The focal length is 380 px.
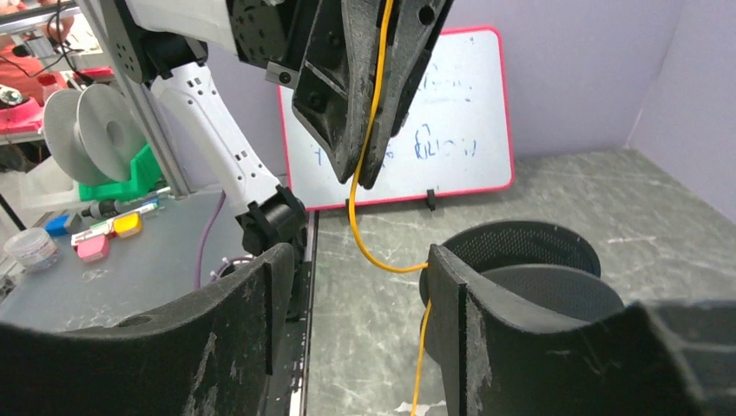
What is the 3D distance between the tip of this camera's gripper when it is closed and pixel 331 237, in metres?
0.53

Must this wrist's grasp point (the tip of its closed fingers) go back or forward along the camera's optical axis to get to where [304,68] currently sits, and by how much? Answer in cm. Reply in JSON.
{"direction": "forward", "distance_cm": 3.5}

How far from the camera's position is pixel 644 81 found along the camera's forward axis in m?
0.78

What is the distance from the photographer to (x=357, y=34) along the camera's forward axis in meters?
0.15

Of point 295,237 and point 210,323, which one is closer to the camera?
point 210,323

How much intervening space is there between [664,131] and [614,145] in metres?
0.11

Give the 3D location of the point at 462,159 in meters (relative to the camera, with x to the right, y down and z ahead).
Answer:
(0.162, -0.086, 0.699)

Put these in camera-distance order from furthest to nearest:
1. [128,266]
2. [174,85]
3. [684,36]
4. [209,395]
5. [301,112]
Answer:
[684,36]
[128,266]
[174,85]
[301,112]
[209,395]

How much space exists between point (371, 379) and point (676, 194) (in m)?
0.66

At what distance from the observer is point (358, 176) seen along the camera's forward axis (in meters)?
0.14

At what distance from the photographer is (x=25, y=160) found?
126.3 cm

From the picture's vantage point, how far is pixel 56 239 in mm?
719

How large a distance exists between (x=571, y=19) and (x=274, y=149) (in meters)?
0.63

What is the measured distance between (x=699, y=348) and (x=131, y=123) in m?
0.96

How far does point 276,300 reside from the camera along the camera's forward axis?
0.12 meters

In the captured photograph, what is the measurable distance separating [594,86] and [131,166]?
975 millimetres

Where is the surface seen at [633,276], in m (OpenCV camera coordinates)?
(0.383, 0.105, 0.553)

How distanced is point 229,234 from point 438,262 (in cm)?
64.5

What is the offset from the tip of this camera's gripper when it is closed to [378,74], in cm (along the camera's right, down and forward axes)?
(0.7, -7.0, -0.5)

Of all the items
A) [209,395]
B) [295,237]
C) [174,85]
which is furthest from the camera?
[295,237]

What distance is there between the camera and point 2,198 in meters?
1.29

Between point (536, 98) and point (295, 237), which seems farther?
point (536, 98)

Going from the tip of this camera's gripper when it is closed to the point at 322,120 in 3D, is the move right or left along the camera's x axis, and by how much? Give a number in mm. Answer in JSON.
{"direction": "left", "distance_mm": 20}

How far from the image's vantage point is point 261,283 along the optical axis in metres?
0.11

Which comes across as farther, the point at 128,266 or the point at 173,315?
the point at 128,266

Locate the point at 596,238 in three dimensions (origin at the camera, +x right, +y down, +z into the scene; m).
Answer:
(0.368, 0.054, 0.621)

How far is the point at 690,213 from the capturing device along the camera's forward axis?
0.65 metres
